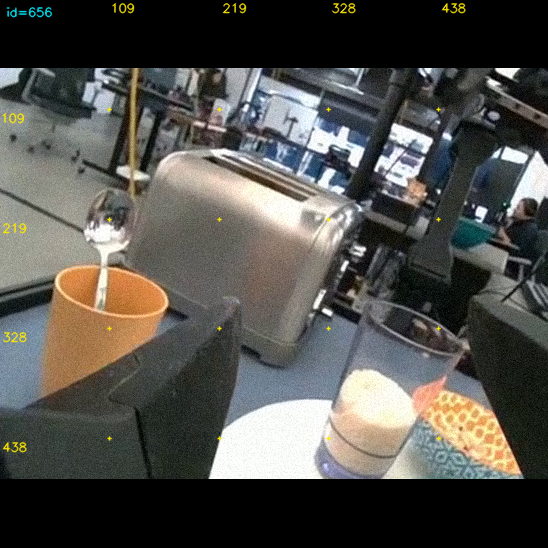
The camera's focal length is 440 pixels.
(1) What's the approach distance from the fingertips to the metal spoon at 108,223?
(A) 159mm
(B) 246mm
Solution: (B) 246mm
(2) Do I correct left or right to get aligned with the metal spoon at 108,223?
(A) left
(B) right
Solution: (A) left
